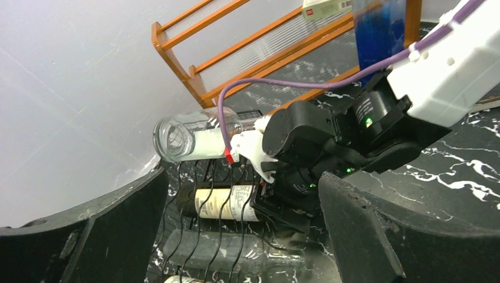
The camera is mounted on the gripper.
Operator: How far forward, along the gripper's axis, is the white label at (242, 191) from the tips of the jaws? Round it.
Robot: approximately 14 cm
